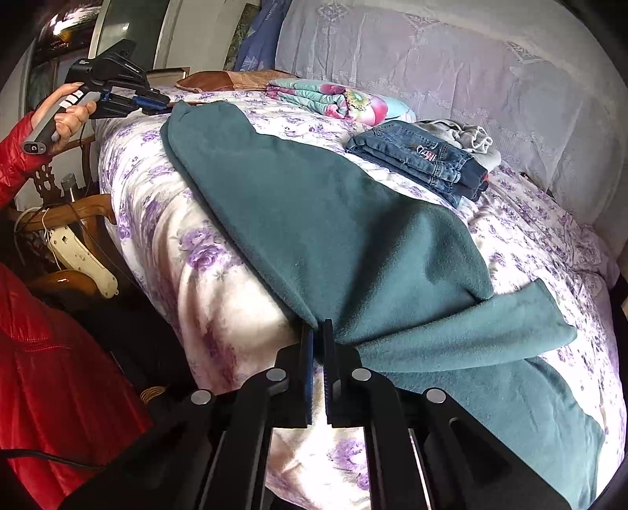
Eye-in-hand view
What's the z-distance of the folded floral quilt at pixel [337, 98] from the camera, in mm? about 575 millimeters
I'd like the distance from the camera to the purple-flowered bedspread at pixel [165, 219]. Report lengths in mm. about 159 millimeters
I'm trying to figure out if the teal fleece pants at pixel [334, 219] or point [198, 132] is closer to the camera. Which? the teal fleece pants at pixel [334, 219]
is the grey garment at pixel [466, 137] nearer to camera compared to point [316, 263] no
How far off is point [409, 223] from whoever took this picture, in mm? about 157 millimeters
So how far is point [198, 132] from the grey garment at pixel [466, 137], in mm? about 507 millimeters
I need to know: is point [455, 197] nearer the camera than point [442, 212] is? no
